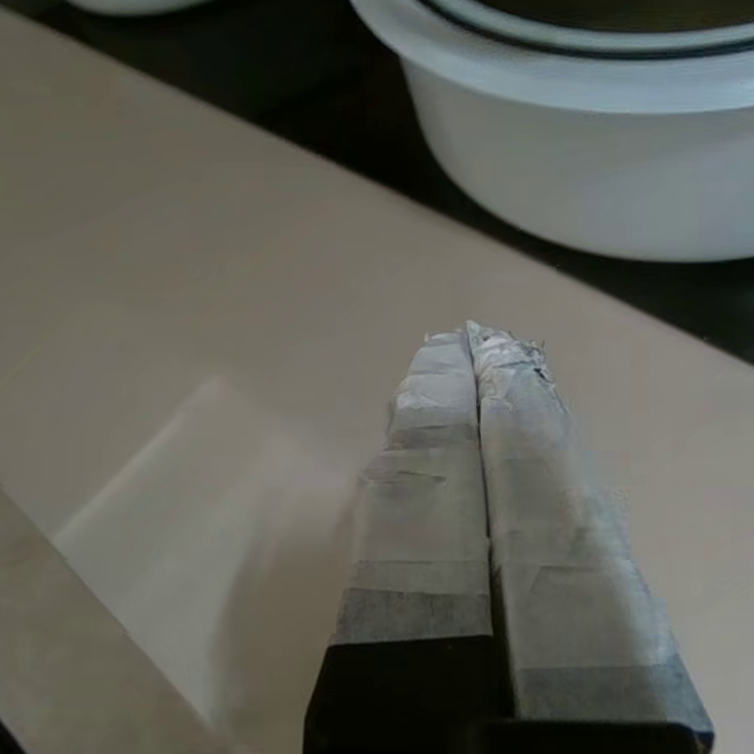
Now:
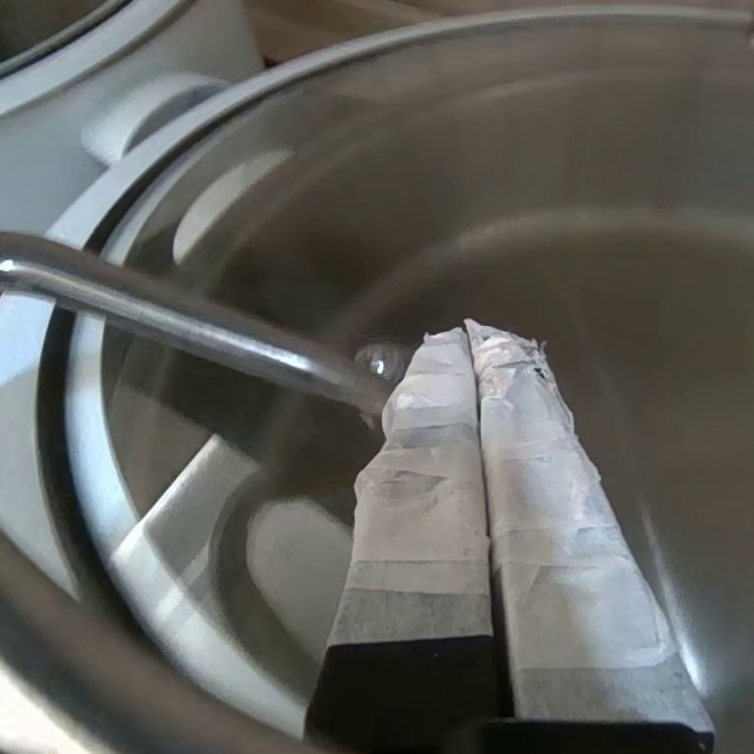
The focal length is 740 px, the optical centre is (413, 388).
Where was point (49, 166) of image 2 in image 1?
out of view
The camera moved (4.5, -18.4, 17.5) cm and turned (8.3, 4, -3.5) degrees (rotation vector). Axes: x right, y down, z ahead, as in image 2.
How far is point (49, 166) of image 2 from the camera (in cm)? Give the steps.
Match in image 1: out of view, so can't triangulate
Depth ≈ 38.0 cm
